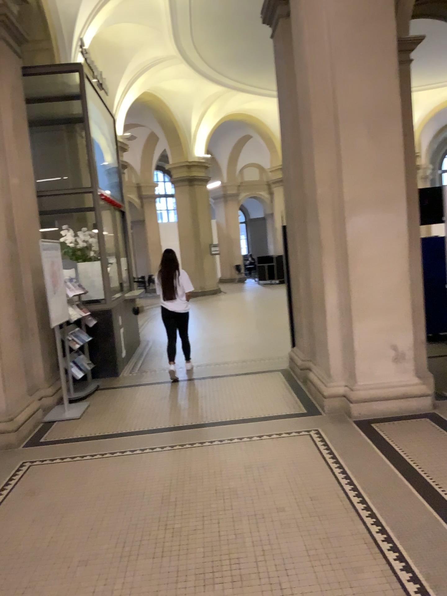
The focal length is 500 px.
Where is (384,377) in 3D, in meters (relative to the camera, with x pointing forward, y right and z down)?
(4.39, 1.41, 0.71)

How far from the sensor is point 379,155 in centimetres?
422

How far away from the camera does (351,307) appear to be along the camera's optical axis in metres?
4.38

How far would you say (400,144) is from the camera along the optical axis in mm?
4258

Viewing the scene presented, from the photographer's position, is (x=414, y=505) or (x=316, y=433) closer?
(x=414, y=505)

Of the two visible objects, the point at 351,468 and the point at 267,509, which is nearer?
the point at 267,509

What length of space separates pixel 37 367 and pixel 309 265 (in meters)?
2.87

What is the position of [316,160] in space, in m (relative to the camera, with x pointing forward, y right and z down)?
(4.43, 0.82, -1.21)

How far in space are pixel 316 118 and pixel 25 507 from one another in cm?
377

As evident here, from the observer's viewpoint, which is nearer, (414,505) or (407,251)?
(414,505)

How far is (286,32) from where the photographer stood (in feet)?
15.2

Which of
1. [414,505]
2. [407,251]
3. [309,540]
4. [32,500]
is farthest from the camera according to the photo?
[407,251]

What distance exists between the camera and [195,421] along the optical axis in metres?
4.53

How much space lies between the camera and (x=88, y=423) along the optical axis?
4.73m

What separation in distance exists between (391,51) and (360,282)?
193 centimetres

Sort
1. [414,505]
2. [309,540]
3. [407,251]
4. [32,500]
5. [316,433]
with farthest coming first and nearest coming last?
[407,251] → [316,433] → [32,500] → [414,505] → [309,540]

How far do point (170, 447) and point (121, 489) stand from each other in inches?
27.7

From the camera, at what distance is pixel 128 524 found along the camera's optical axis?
116 inches

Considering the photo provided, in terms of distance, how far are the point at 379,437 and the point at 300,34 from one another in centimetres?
346

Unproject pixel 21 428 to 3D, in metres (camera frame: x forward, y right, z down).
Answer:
(4.56, -1.86, 1.21)

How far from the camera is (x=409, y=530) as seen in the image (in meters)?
2.59

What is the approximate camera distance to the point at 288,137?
15.5 feet

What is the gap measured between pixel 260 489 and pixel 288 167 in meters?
3.01
